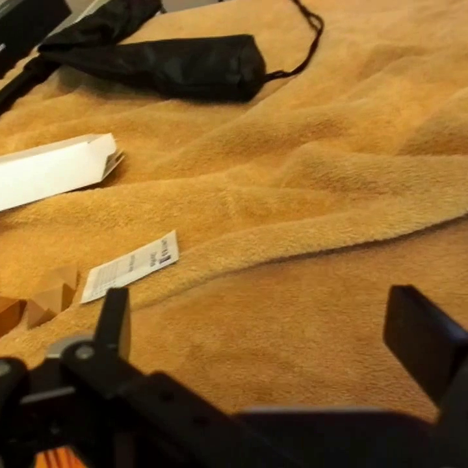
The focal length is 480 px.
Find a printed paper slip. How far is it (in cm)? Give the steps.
Pixel: (132, 266)
Edge pixels: (82, 289), (177, 245)
Span in pixels = √((177 - 82)² + (289 - 245)²) = 105 px
Physical span ≈ 8.1 cm
Depth = focal length · physical span / span in pixels = 480 · 8.1 / 105 = 37.0 cm
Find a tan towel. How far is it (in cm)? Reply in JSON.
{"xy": [337, 195], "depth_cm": 34.6}
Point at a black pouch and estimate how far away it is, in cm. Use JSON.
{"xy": [181, 65], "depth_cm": 50.3}
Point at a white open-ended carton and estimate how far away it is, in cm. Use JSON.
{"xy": [26, 179], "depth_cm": 44.7}
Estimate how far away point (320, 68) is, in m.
0.48
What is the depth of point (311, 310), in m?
0.31
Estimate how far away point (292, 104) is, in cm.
44.2
